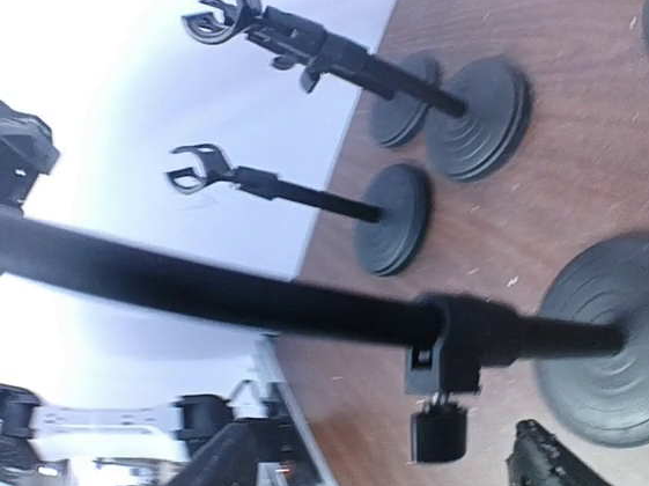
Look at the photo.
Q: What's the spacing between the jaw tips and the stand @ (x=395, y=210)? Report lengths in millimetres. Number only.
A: 282
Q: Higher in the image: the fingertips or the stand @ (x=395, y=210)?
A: the stand @ (x=395, y=210)
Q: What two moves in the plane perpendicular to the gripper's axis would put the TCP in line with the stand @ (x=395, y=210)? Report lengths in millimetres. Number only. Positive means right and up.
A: 15, -36
